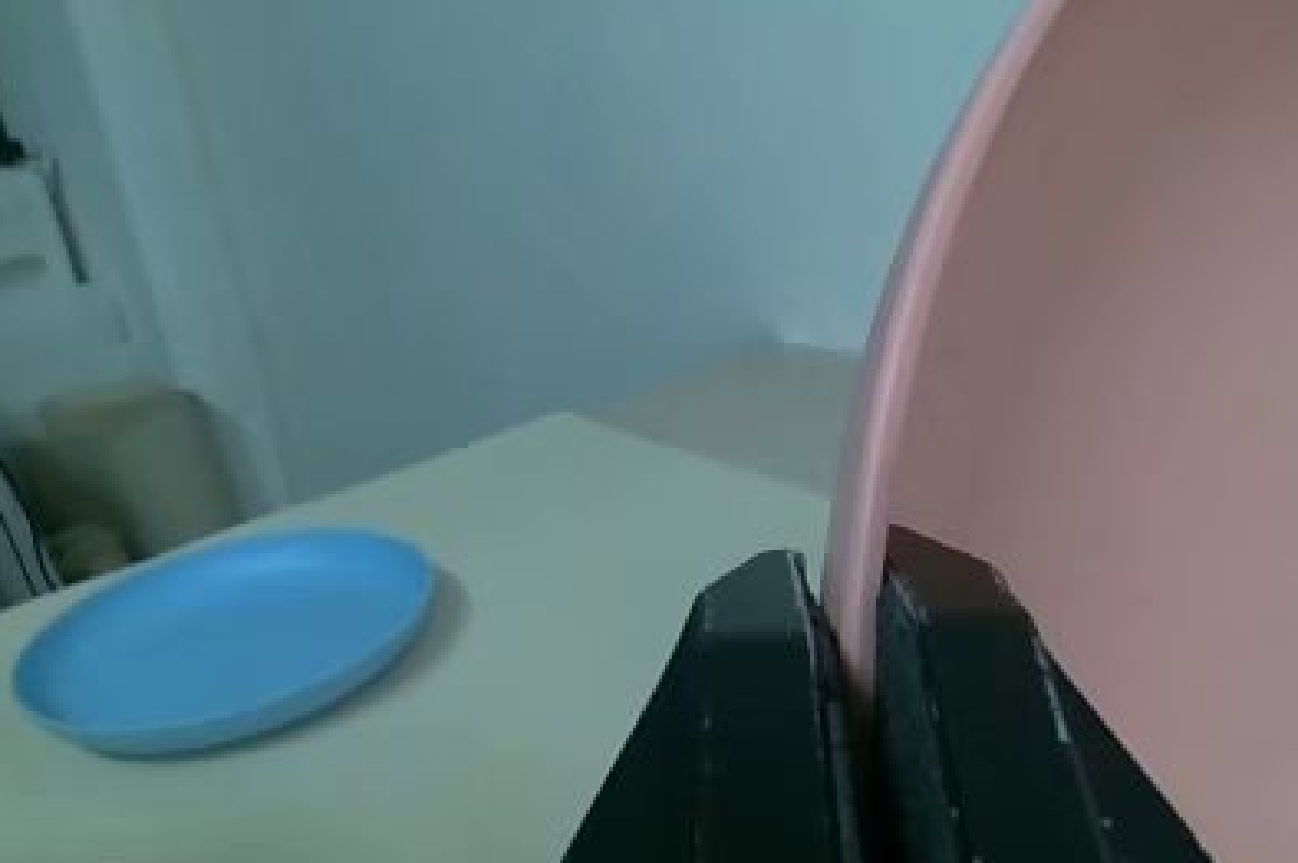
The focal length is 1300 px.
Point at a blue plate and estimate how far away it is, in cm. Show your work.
Pixel: (107, 680)
Edges: (23, 710), (433, 573)
Span in pixels = √((433 - 23)² + (710 - 573)²) = 432 px
Real span ≈ 19.6 cm
Depth = focal length · real span / span in pixels = 1300 · 19.6 / 432 = 59.0 cm
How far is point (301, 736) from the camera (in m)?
0.562
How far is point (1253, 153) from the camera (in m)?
0.130
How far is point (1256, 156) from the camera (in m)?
0.130
